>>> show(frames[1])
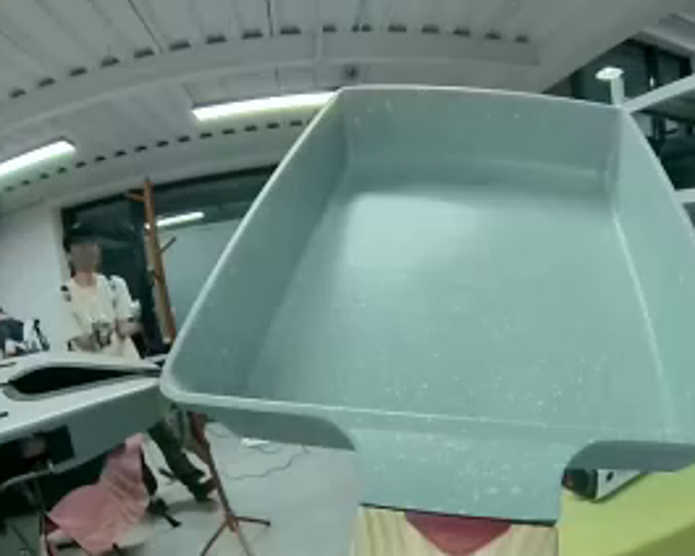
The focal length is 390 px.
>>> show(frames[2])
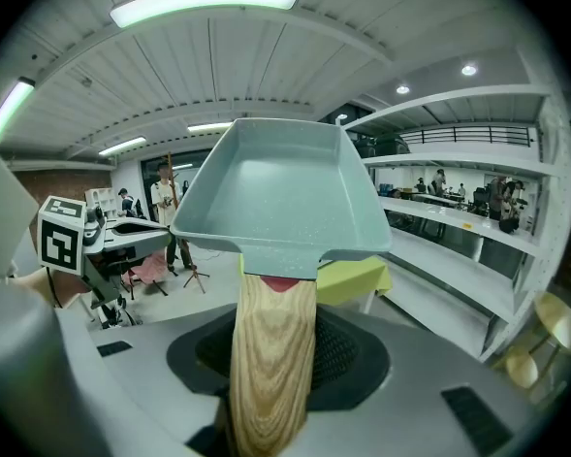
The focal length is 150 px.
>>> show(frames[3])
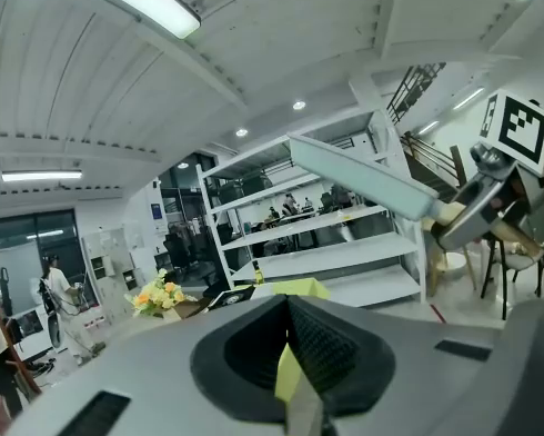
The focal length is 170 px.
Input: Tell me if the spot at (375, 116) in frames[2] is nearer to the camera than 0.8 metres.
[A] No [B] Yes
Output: A
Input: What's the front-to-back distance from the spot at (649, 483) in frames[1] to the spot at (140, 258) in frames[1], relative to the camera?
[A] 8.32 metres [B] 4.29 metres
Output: B
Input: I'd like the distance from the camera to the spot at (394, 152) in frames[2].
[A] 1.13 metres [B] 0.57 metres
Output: A
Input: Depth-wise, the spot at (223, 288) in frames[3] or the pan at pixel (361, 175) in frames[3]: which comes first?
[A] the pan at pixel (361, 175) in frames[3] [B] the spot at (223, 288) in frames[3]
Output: A
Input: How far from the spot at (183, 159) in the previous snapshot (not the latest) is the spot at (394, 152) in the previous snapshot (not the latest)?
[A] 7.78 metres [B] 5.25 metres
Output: B
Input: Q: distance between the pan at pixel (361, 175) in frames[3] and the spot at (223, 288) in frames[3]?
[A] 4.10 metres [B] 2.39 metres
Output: B
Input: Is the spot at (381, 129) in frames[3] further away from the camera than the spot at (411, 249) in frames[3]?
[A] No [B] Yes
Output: B
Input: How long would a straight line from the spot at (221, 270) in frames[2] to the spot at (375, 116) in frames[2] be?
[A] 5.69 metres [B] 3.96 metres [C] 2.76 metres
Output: C
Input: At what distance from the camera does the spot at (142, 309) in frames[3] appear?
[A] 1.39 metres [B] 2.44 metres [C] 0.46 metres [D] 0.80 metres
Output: C
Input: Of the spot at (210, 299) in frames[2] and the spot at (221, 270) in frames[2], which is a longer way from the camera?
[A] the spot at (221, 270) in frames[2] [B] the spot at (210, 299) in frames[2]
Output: A
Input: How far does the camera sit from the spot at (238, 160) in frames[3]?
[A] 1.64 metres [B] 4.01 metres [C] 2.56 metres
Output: A
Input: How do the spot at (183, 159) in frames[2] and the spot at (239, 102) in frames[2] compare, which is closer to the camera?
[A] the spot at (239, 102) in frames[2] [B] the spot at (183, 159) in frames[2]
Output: A
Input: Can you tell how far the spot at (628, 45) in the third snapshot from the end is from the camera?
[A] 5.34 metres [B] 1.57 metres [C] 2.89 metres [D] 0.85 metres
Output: A
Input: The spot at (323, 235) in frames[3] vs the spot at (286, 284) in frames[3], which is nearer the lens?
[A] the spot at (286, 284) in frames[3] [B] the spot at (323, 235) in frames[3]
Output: A
